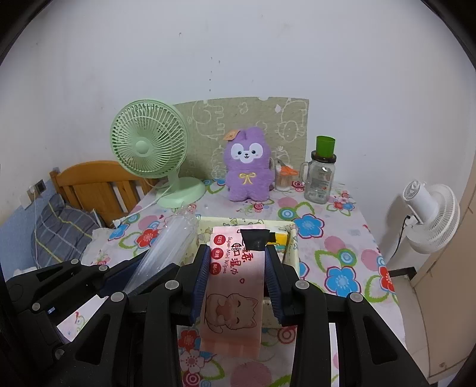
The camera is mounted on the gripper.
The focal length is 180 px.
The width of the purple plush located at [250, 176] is 11.9 cm.
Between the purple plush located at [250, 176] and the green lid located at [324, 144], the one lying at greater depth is the purple plush.
